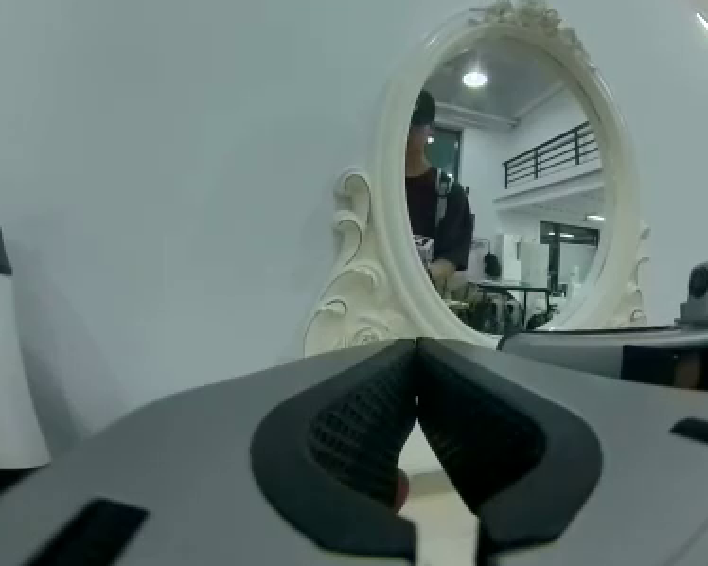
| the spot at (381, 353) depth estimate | 11 centimetres |
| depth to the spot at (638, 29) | 33 centimetres |
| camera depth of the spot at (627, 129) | 37 centimetres |
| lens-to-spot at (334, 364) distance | 10 centimetres |
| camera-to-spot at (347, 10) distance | 35 centimetres |
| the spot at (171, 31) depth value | 36 centimetres |
